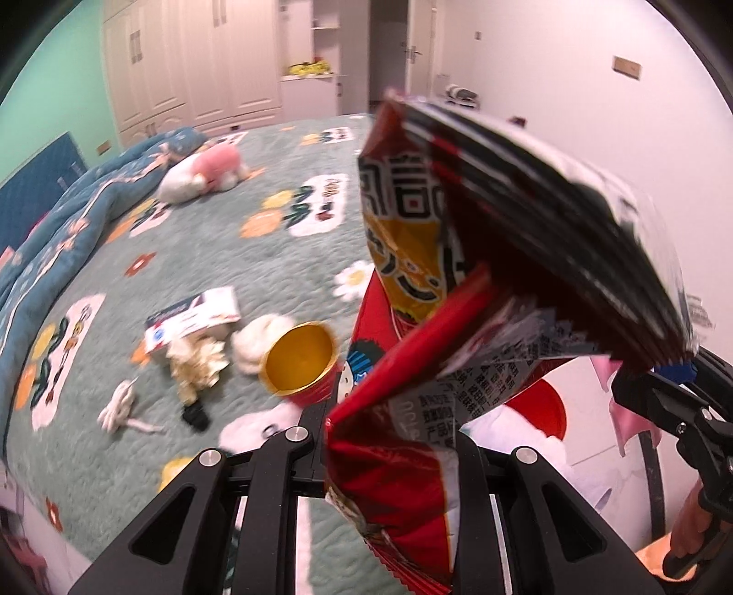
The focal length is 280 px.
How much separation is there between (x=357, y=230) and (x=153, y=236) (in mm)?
519

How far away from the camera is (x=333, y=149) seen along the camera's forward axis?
2.506 feet

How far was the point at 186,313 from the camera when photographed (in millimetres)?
307

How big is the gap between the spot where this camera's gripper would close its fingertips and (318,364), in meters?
0.14

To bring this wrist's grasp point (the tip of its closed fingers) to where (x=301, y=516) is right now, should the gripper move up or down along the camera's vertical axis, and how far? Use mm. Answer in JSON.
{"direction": "down", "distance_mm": 146}

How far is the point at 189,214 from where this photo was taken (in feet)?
1.89

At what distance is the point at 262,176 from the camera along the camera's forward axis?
25.75 inches

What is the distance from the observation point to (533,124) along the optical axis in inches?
47.84

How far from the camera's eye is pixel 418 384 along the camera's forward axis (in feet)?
0.19

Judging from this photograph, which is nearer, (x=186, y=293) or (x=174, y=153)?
(x=186, y=293)

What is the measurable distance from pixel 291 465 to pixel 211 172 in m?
0.76

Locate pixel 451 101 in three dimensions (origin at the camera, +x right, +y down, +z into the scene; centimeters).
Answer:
(77.0, -191.0, 189.8)

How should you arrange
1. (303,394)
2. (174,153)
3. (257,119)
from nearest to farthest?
(303,394) → (174,153) → (257,119)

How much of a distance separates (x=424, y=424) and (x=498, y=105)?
238.9cm

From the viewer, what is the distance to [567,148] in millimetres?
989

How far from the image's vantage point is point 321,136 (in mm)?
887

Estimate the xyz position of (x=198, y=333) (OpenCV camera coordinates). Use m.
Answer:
(-0.199, 0.022, 0.295)

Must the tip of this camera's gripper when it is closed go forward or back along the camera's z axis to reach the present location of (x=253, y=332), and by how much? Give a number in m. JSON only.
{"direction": "forward", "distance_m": 0.175}

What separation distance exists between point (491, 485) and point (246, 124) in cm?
244.1

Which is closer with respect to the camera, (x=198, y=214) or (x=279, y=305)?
(x=279, y=305)

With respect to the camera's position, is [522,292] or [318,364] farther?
[318,364]

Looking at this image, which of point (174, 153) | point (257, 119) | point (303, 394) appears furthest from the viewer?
point (257, 119)

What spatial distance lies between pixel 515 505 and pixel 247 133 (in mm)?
1558

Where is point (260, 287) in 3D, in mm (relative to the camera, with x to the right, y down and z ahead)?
(-149, -39, 382)

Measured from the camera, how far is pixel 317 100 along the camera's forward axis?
1.63 meters

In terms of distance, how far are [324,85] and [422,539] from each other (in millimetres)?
2308

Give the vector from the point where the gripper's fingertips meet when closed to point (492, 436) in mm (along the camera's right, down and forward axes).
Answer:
(130, 89, 118)
